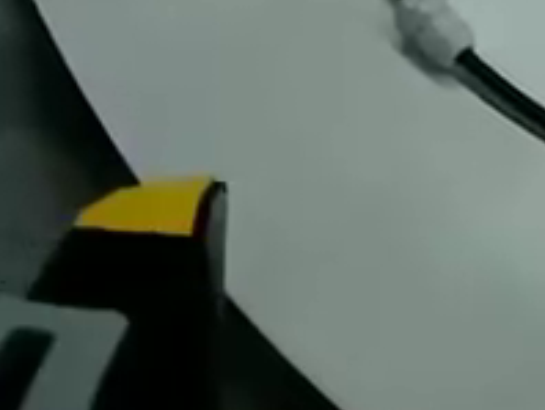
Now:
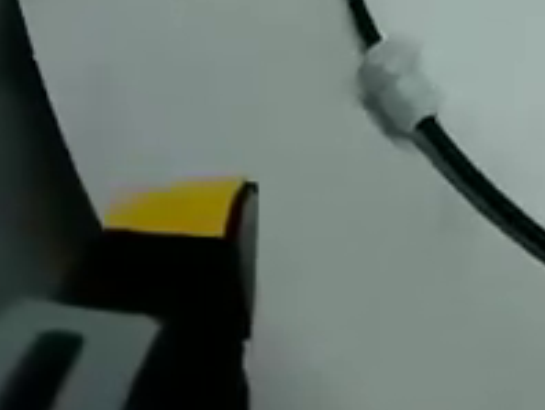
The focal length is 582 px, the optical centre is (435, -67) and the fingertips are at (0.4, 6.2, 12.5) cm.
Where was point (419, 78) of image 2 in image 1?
[452, 16]
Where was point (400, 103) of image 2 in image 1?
[437, 40]
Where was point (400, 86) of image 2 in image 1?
[436, 25]
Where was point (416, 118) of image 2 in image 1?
[454, 52]
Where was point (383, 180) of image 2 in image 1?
[425, 111]
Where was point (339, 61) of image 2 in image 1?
[371, 14]
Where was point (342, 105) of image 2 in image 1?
[380, 52]
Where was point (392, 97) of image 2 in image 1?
[429, 36]
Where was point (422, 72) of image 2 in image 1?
[454, 11]
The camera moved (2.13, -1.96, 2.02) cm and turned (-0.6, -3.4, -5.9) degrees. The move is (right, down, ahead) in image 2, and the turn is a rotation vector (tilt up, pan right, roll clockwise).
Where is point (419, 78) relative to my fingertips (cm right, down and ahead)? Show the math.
Same point in image 1: (452, 16)
Lens distortion: small
With the camera's turn undone = (452, 16) rotated by (0.6, 3.4, 5.9) degrees = (478, 13)
Disparity in y = 13 - 78 = -65 px
Pixels from centre = 13 - (-67) = 80 px
Depth = (focal length · move down - pixels from centre · move ahead) / disparity = (582 · (-1.96) - 80 · 2.02) / (-65) = (-1140.72 - 161.6) / (-65) = -1302.32 / (-65) = 20.0 cm
Right of the camera = (x - centre x) · depth / focal length = (419 - 435) · 20.0 / 582 = -0.5 cm
Down from the camera = (y - centre y) · depth / focal length = (78 - (-67)) · 20.0 / 582 = 5.0 cm
Offset = (right, down, depth) - fingertips = (-0.5, 5.0, 20.0) - (0.4, 6.2, 12.5) = (-0.9, -1.2, 7.5) cm
Between the fingers? no
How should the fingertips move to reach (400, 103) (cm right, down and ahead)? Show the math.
Same point in image 1: (437, 40)
Lens distortion: small
With the camera's turn undone = (437, 40) rotated by (0.6, 3.4, 5.9) degrees = (461, 35)
Disparity in y = 35 - 103 = -68 px
Pixels from centre = 35 - (-67) = 102 px
Depth = (focal length · move down - pixels from centre · move ahead) / disparity = (582 · (-1.96) - 102 · 2.02) / (-68) = (-1140.72 - 206.04) / (-68) = -1346.76 / (-68) = 19.8 cm
Right of the camera ≈ -1.2 cm
Down from the camera ≈ 6.0 cm
Offset = (right, down, depth) - fingertips = (-1.2, 6.0, 19.8) - (0.4, 6.2, 12.5) = (-1.6, -0.2, 7.3) cm
Between the fingers? no
